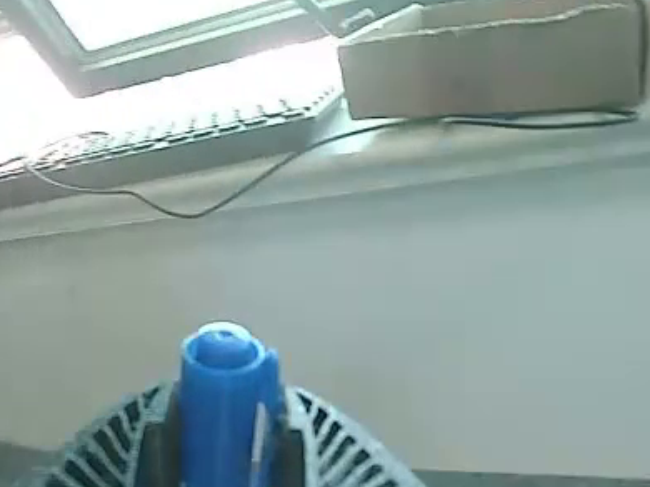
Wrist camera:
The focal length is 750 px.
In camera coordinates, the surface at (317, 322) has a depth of 586 millimetres.
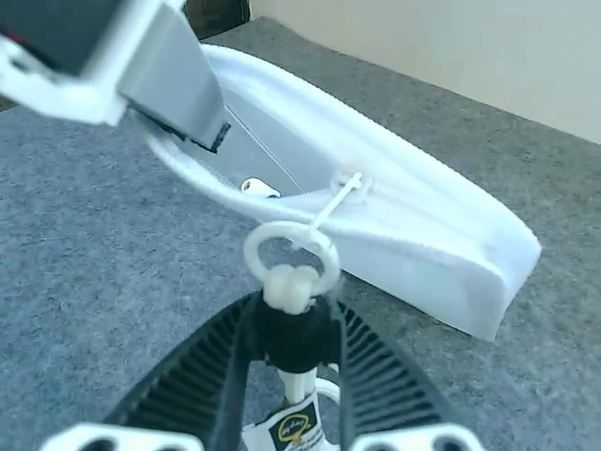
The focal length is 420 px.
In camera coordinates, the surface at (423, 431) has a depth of 75 millimetres.
